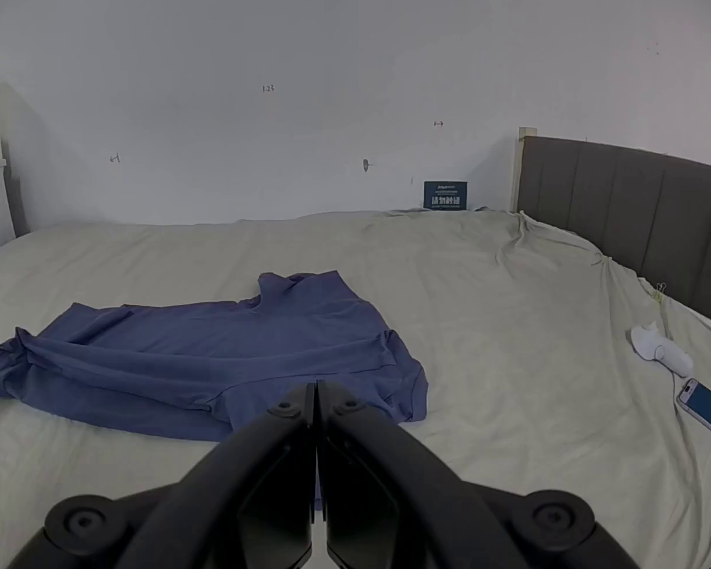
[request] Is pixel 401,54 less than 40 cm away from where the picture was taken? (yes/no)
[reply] No
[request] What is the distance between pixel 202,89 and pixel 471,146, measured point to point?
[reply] 100.8 cm
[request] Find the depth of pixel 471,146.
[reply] 112.2 cm
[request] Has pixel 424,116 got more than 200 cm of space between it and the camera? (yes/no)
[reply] No
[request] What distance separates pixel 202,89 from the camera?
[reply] 92.3 cm
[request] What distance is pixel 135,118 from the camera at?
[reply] 92.5 cm
